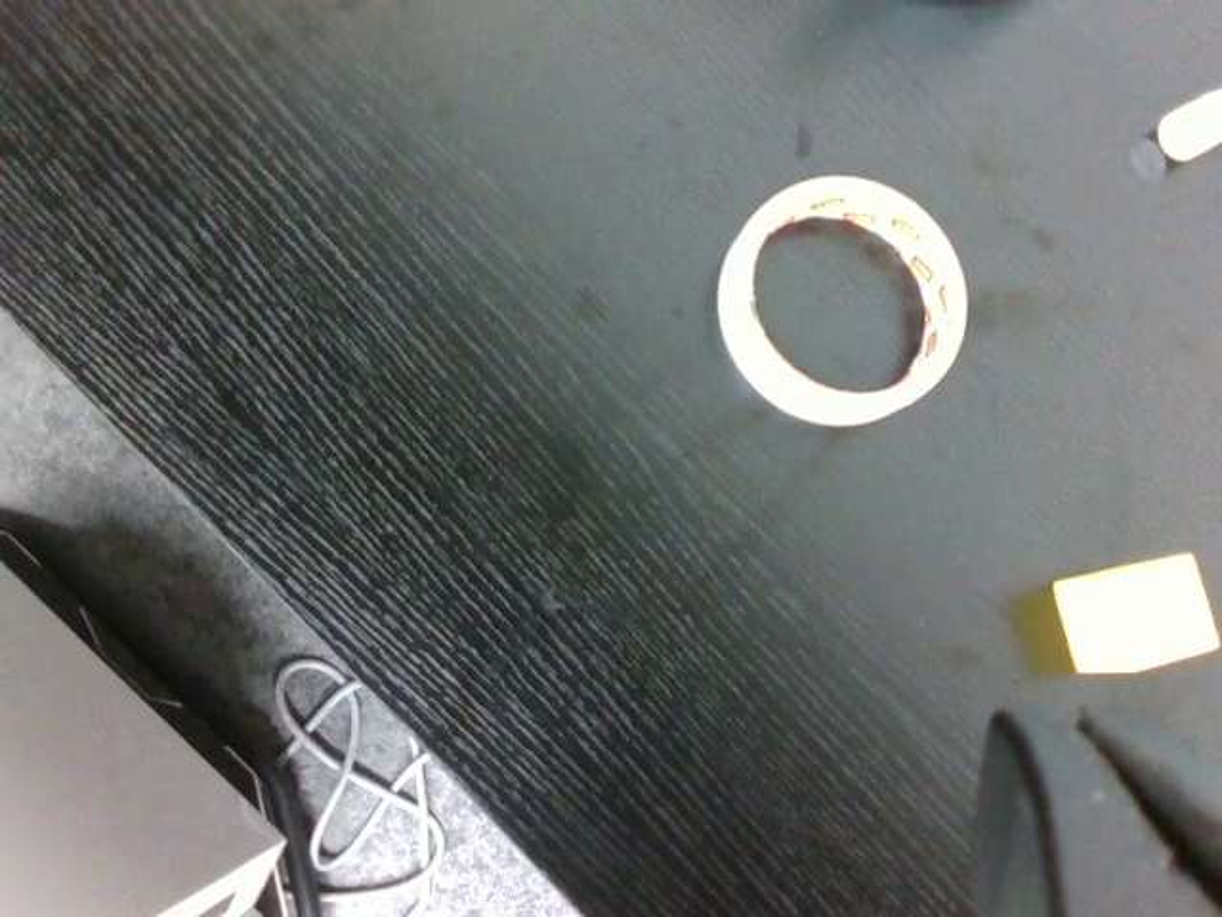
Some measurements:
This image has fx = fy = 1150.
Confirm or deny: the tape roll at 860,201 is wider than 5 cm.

yes

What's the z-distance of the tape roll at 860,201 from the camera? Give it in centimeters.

46.3

